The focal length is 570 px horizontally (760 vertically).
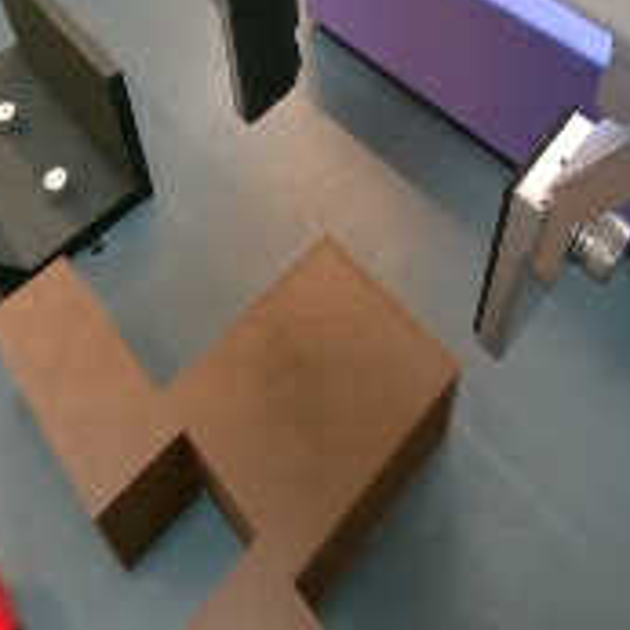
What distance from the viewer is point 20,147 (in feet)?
0.87

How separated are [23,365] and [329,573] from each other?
10.5cm

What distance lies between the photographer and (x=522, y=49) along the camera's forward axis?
0.22 metres

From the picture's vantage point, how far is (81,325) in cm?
18.6

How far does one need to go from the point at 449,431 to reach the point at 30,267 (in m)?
0.17

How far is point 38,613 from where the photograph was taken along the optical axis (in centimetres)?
17.5

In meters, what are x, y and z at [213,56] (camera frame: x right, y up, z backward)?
(-0.054, 0.104, -0.304)

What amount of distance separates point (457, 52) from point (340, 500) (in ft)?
0.54

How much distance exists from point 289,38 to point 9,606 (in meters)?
0.15

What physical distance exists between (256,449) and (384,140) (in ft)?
0.48

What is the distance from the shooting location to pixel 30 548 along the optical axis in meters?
0.18

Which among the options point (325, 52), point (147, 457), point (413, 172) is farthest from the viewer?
point (325, 52)

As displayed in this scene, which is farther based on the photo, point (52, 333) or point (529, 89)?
point (529, 89)

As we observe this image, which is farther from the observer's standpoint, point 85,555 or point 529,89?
point 529,89

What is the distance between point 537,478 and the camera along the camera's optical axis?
0.608 feet

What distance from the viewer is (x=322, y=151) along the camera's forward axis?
26.5 centimetres

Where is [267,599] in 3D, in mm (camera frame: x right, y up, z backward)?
(-12, -53, -143)

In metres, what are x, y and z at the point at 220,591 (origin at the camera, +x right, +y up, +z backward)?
(-0.024, -0.052, -0.144)

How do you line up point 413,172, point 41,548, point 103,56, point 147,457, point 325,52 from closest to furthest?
point 147,457 < point 41,548 < point 103,56 < point 413,172 < point 325,52

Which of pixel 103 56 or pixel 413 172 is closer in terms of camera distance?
pixel 103 56

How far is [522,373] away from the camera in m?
0.20

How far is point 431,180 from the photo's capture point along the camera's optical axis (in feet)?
0.83
